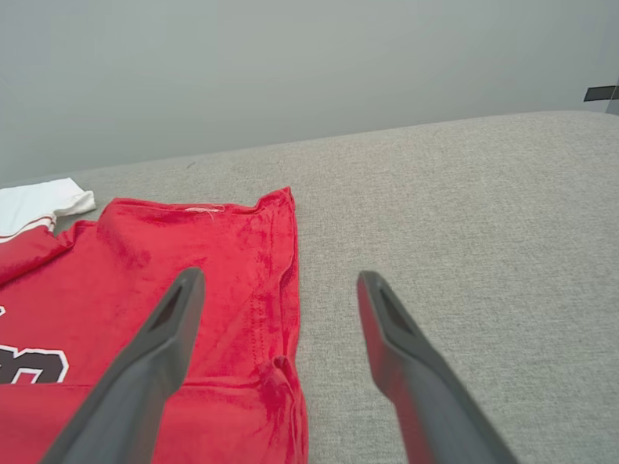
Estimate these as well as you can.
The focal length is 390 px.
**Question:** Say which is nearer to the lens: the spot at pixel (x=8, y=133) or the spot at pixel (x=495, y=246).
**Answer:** It looks like the spot at pixel (x=495, y=246) is nearer.

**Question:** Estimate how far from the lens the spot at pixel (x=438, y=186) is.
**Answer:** About 13 inches from the camera.

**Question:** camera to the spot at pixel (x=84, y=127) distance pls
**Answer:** 25 inches or so.

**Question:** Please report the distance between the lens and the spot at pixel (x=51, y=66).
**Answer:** That's 22 inches.

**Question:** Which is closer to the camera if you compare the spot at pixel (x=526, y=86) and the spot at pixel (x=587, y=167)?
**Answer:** That's the spot at pixel (x=587, y=167).

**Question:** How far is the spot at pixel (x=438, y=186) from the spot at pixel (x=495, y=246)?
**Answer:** It's about 3 inches.

